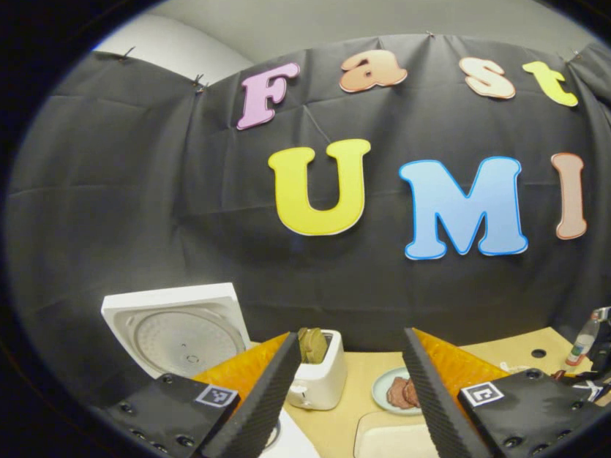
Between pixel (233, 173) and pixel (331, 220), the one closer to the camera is pixel (331, 220).
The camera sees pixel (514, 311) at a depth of 46.5 centimetres.
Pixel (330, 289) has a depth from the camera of 73.5 centimetres.
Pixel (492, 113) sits 45.1 centimetres from the camera.
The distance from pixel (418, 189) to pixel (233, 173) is 69.4 centimetres.
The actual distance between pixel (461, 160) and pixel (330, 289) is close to 60.9 centimetres.
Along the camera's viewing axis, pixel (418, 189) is 59.9 centimetres out.
